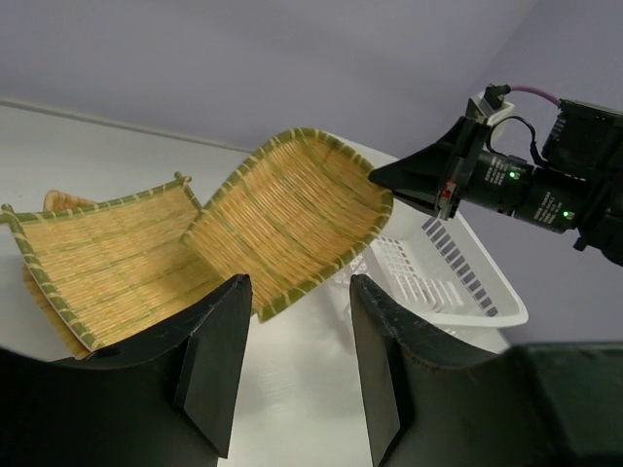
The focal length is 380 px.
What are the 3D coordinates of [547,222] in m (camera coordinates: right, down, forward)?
(0.230, -0.017, 0.373)

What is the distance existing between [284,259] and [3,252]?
0.317 metres

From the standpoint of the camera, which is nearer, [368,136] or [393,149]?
[368,136]

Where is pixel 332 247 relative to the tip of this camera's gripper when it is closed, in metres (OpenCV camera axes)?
(0.024, -0.008, 0.233)

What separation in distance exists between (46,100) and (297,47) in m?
0.446

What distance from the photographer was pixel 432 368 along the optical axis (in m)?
0.049

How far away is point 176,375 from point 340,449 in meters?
0.448

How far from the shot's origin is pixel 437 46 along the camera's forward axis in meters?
0.847

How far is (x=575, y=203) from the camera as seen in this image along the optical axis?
0.358 meters

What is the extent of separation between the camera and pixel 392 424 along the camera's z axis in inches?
2.86

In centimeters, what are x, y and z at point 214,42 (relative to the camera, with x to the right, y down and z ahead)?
(-17.5, -34.5, 66.2)

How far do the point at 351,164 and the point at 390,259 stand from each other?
16.59 inches

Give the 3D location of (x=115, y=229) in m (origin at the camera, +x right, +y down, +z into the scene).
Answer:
(-0.220, -0.011, 0.419)

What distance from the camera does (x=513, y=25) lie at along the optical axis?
0.882m

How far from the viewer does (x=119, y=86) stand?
652mm

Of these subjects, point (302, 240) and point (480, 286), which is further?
point (480, 286)

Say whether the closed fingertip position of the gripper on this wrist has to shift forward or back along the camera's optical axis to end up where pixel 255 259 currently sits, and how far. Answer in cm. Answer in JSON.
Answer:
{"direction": "forward", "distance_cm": 22.2}

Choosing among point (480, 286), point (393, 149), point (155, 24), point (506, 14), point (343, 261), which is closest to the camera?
point (343, 261)

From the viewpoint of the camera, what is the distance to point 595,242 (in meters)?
0.349

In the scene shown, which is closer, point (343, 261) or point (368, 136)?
point (343, 261)

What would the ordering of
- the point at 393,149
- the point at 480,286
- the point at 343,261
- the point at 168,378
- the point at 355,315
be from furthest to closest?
the point at 393,149 → the point at 480,286 → the point at 343,261 → the point at 355,315 → the point at 168,378

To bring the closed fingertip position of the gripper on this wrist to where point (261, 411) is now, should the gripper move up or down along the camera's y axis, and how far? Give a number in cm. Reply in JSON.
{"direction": "down", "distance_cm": 18.3}

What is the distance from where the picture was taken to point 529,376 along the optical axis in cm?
3.3

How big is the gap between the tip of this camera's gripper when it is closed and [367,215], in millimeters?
266

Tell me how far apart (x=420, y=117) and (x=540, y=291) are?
1.691ft

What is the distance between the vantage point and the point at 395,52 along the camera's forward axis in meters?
0.818

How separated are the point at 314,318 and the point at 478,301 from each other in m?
0.326
